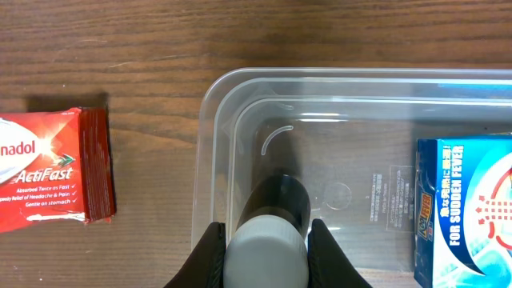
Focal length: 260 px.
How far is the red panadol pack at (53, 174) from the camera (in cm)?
18.1
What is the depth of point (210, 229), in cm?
8.6
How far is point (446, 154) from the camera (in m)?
0.159
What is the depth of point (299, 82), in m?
0.197
